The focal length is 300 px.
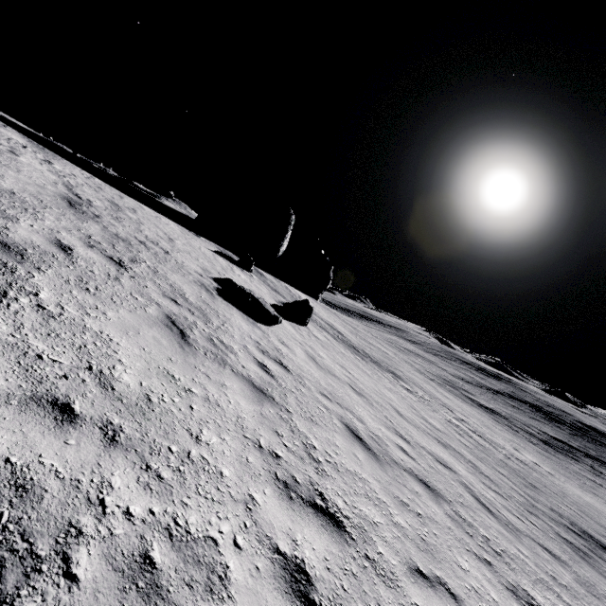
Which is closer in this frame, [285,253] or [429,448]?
[429,448]

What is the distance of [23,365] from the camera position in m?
2.54

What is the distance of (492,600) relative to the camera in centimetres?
397

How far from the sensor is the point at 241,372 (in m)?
5.37

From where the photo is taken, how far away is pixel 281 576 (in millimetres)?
2338

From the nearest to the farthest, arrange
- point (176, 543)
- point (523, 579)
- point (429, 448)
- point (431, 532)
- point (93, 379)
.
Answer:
1. point (176, 543)
2. point (93, 379)
3. point (431, 532)
4. point (523, 579)
5. point (429, 448)

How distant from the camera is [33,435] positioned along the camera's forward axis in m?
2.09

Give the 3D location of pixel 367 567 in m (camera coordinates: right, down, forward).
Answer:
(0.65, 2.66, 3.05)

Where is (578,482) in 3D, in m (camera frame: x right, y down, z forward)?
(18.09, 11.80, 19.92)

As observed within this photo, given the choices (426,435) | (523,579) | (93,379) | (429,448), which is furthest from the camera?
(426,435)

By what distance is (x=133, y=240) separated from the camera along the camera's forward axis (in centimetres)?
880

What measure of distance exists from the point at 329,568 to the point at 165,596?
5.17ft

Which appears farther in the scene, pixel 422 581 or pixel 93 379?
pixel 422 581

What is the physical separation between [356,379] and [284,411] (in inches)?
294

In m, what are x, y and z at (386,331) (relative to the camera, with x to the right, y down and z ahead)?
(19.84, 6.84, 71.75)

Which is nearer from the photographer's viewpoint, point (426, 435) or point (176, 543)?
point (176, 543)

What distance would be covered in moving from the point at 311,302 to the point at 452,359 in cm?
4026

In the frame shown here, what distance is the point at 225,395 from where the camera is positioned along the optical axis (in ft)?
14.1

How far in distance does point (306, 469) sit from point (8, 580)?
3.03 m

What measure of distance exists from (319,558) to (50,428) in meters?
2.49

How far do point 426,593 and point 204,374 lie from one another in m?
3.67

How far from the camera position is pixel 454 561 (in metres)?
4.29

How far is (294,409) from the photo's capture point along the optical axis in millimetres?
5457
